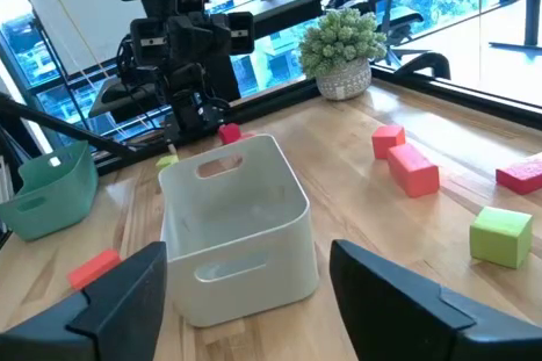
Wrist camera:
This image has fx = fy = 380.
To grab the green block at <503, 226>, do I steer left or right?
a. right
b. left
a
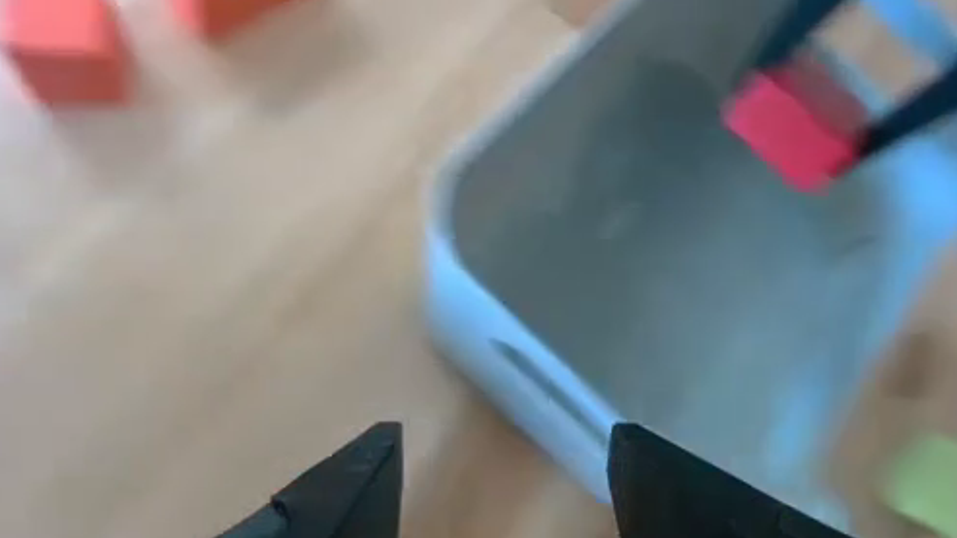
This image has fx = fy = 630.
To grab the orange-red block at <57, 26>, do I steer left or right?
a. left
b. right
a
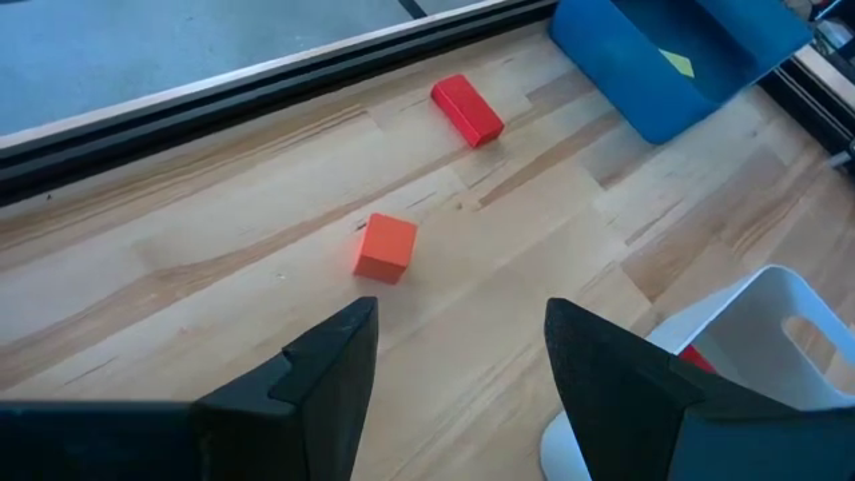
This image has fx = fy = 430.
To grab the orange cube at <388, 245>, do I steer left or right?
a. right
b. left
b
